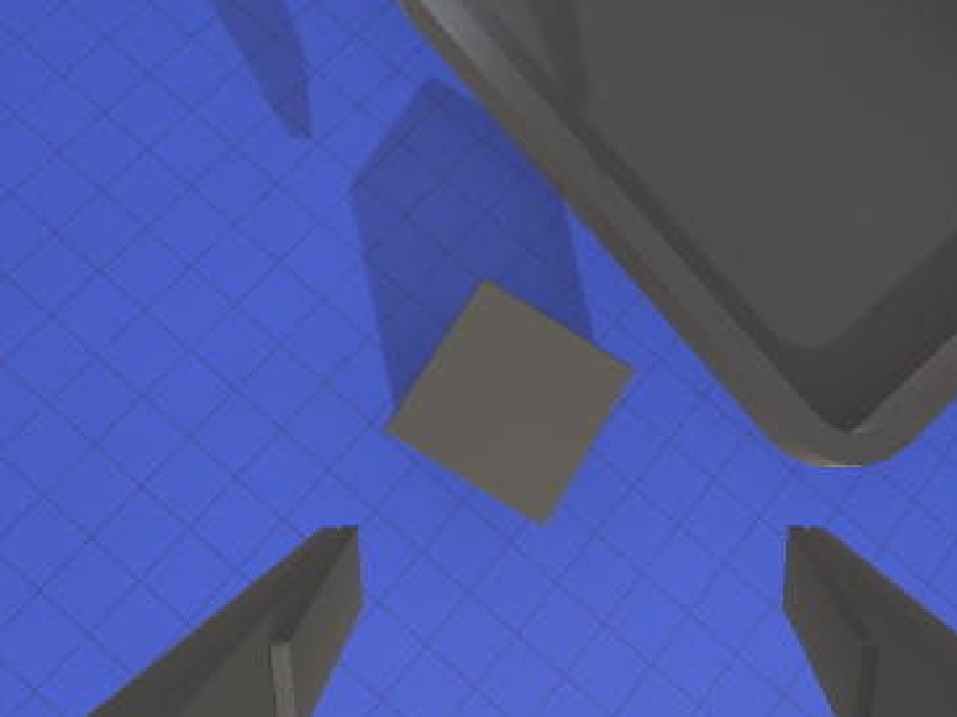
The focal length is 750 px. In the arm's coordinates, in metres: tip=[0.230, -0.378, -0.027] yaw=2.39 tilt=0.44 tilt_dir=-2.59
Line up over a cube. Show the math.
Cube: at (511, 400)
Spot straight below the gripper: (539, 537)
Gap right in the picture ≈ -0.008 m
Gap up in the picture ≈ 0.029 m
Picture right, in the arm's axes = (cos(yaw), sin(yaw)) = (cos(2.39), sin(2.39)) = (-0.731, 0.683)
Picture up, in the arm's axes = (-sin(yaw), cos(yaw)) = (-0.683, -0.731)
Move = gap right · picture right + gap up · picture up = -0.008 · (-0.731, 0.683) + 0.029 · (-0.683, -0.731) = (-0.014, -0.027) m
New position = tip + move = (0.230, -0.378) + (-0.014, -0.027) = (0.216, -0.405) m
Length of the move = √((-0.014)² + (-0.027)²) = 0.030 m
Lined up to begin with (within 0.02 m)? 0.030 ≥ 0.02, so no
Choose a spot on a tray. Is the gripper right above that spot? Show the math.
Tray: at (769, 87)
Spot straight below the gripper: (539, 537)
Gap right in the picture ≈ 0.064 m
Gap up in the picture ≈ 0.122 m
Picture right, in the arm's axes = (cos(yaw), sin(yaw)) = (cos(2.39), sin(2.39)) = (-0.731, 0.683)
Picture up, in the arm's axes = (-sin(yaw), cos(yaw)) = (-0.683, -0.731)
Move = gap right · picture right + gap up · picture up = 0.064 · (-0.731, 0.683) + 0.122 · (-0.683, -0.731) = (-0.130, -0.045) m
New position = tip + move = (0.230, -0.378) + (-0.130, -0.045) = (0.100, -0.423) m
Length of the move = √((-0.130)² + (-0.045)²) = 0.138 m
Lined up (within 0.02 m)? 0.138 ≥ 0.02, so no
